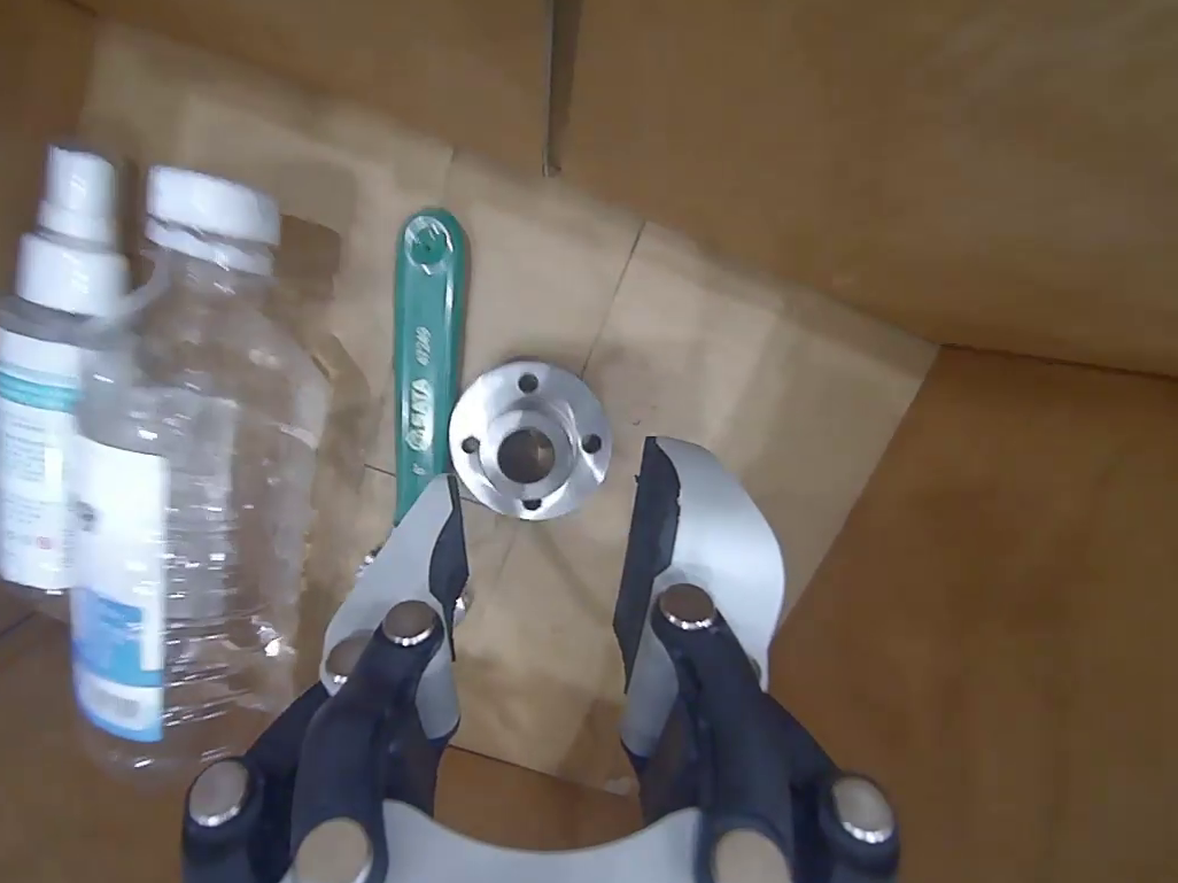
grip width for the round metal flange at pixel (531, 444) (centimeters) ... 5.3
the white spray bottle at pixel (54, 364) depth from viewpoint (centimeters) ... 15.1
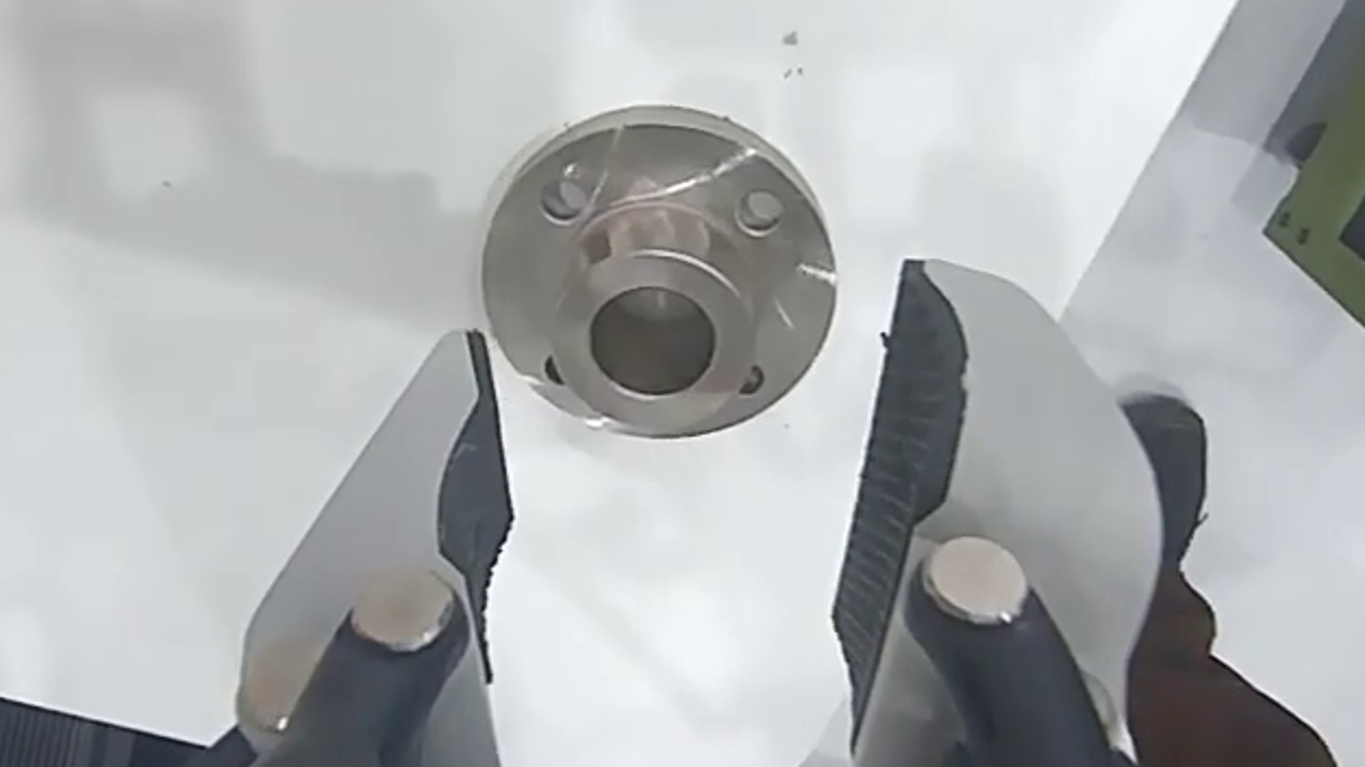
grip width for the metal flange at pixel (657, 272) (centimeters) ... 5.6
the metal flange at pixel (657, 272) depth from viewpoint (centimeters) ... 15.1
